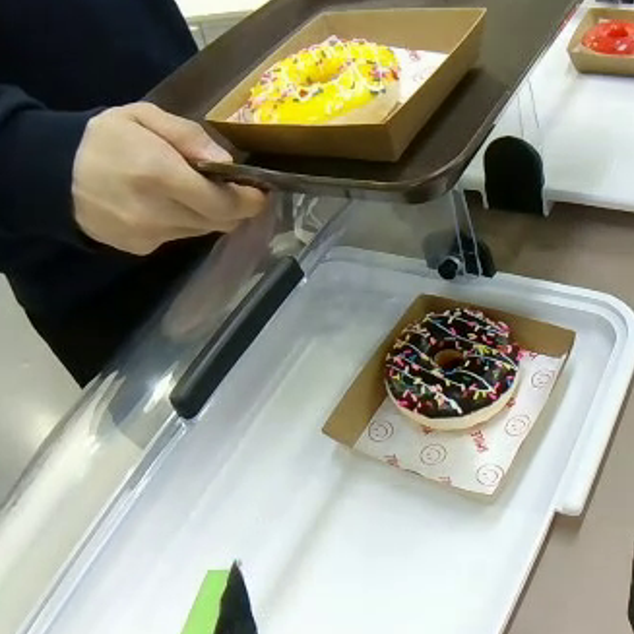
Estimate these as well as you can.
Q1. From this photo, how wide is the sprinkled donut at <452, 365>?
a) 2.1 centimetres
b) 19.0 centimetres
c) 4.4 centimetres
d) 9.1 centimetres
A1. d)

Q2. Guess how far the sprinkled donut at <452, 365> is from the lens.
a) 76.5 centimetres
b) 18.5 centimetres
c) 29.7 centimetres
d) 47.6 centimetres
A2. d)

